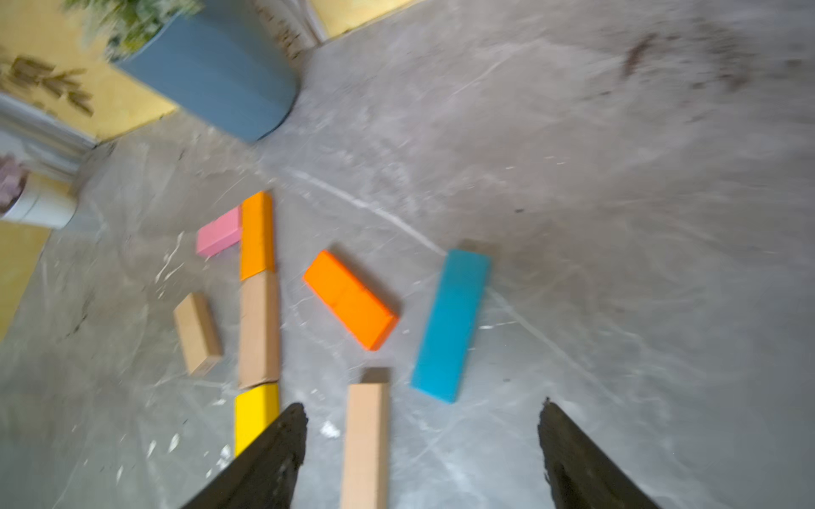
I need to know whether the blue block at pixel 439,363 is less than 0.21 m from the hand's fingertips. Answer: yes
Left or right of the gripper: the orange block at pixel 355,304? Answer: left
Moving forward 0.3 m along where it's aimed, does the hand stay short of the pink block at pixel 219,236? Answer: no
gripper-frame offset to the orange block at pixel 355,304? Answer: left 0.048 m; down 0.038 m; forward 0.114 m
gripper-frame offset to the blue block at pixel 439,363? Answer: right 0.013 m; down 0.048 m; forward 0.070 m
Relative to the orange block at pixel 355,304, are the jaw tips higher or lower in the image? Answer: lower
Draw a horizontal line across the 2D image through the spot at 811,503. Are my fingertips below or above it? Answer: above
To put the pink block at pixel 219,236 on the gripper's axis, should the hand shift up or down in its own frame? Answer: down
